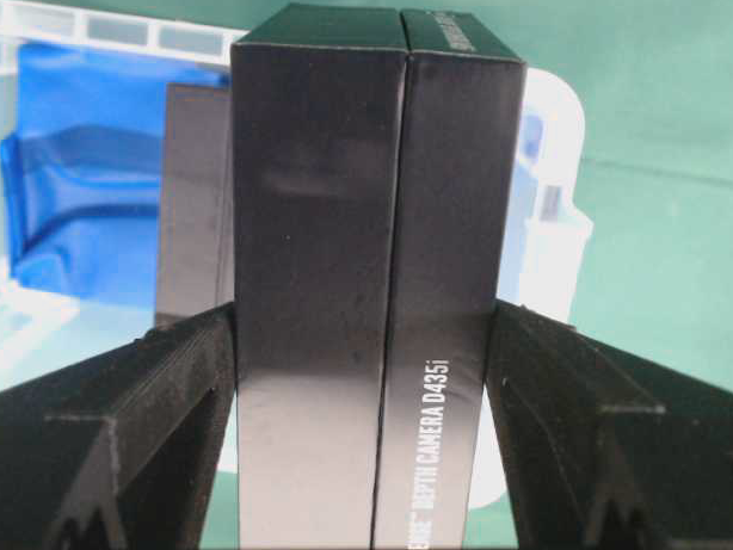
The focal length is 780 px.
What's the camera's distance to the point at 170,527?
12 centimeters, roughly.

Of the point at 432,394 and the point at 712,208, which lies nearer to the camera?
The point at 432,394 is closer.

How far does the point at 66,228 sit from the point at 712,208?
I get 40 centimeters.

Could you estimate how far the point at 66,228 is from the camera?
Approximately 49 centimeters.

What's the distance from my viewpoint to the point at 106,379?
11 centimeters, roughly.

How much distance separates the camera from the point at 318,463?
Somewhere near 16 centimeters.

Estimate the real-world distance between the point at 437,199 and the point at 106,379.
Around 6 centimeters.

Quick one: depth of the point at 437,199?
It's roughly 13 centimeters from the lens.

